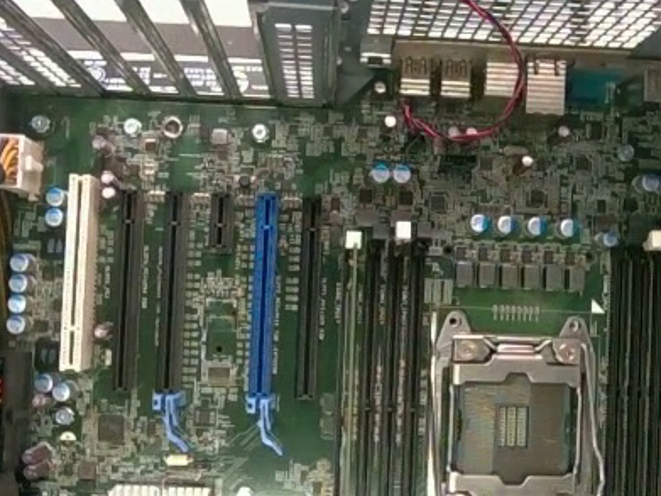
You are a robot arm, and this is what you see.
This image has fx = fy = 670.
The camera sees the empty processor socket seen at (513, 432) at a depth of 29.9 cm.
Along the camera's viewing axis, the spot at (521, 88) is 28.4 cm out.
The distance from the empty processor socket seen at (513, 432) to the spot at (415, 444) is 4.5 cm.
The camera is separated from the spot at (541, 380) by 29.7 cm.
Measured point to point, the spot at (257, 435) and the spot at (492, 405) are 10.8 cm apart.
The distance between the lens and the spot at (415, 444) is 29.9 cm.
